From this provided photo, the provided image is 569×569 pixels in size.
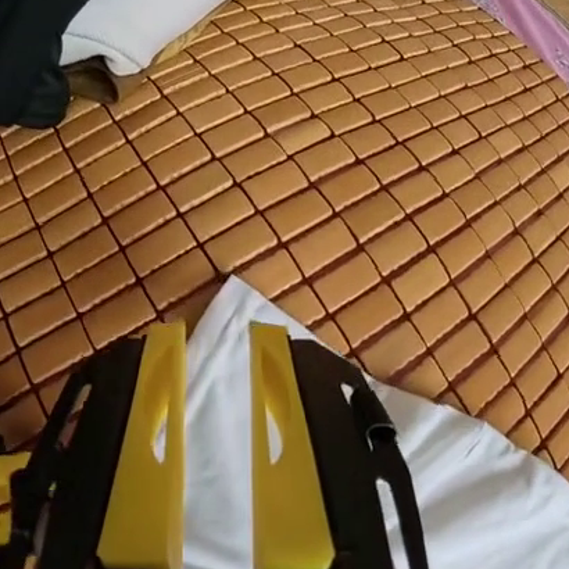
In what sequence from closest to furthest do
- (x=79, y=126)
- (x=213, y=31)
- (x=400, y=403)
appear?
(x=400, y=403) → (x=79, y=126) → (x=213, y=31)

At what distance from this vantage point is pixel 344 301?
216 millimetres

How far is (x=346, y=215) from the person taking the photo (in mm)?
236

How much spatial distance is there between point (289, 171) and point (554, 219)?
0.692ft

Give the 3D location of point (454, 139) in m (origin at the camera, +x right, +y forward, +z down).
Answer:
(0.131, 0.279, -0.111)

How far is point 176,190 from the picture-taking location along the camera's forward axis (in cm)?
22.7

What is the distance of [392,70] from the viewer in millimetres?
299

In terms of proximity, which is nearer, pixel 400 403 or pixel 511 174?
pixel 400 403

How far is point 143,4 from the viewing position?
19.4cm

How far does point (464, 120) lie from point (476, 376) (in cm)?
20.3

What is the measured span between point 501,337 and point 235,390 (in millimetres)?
166

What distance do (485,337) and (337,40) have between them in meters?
0.260

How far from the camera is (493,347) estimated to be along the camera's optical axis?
0.221 m

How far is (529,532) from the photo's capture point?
18.2cm

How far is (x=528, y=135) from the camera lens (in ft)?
0.988

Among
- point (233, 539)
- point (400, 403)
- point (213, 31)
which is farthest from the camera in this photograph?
point (213, 31)

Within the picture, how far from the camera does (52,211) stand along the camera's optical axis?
0.700 ft

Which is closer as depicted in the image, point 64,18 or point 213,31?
point 64,18

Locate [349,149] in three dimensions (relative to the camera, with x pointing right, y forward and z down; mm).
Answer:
(45, 256, -90)

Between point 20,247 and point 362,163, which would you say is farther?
point 362,163

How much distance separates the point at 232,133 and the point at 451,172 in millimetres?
154

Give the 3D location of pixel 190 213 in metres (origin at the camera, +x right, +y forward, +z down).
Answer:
(-0.054, 0.223, -0.043)

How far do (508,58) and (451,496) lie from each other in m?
0.413
